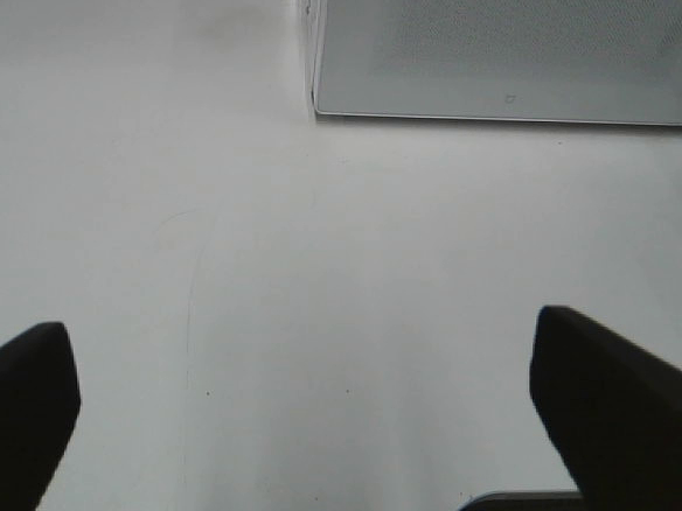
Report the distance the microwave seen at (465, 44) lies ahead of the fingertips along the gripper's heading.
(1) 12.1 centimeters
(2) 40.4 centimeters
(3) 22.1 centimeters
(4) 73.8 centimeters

2

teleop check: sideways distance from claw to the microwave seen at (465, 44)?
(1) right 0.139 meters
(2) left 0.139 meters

1

